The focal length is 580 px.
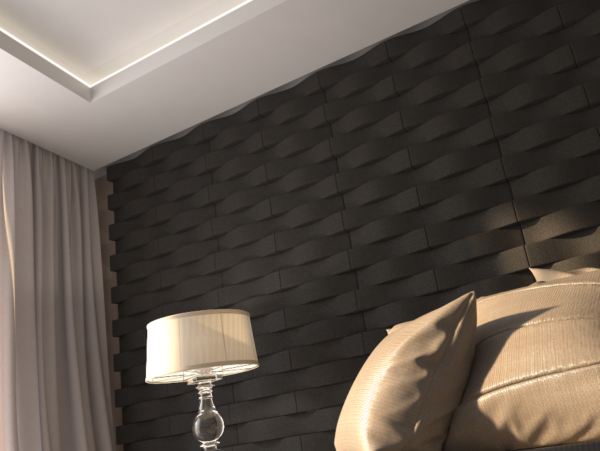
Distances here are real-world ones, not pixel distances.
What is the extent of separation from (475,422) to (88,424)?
252 centimetres

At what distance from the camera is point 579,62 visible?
2.35m

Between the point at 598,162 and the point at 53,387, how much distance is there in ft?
9.30

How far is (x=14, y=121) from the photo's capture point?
3.21 meters

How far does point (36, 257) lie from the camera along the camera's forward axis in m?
3.25

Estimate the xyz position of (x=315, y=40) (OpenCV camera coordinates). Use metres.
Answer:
(0.08, -0.91, 2.83)

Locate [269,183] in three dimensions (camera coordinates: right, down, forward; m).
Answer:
(-0.16, -0.23, 3.15)

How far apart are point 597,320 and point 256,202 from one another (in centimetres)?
212

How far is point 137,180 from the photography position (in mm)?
3648

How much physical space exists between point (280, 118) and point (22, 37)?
4.20 feet

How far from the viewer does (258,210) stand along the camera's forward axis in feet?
10.2

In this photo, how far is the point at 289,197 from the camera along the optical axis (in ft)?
9.92

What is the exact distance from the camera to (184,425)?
10.1ft

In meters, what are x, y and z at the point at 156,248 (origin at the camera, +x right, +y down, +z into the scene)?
(-0.83, 0.14, 3.44)

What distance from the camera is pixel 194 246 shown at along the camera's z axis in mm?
3289

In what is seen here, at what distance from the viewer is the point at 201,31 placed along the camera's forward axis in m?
2.79

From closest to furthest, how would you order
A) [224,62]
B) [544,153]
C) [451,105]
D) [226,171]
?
[544,153] < [451,105] < [224,62] < [226,171]

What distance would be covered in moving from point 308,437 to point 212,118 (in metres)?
1.92

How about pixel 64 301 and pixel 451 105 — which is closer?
pixel 451 105

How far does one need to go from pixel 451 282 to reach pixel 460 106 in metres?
0.82

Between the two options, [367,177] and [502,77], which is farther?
[367,177]

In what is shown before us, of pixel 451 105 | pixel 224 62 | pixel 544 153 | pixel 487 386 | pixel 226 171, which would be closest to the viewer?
pixel 487 386
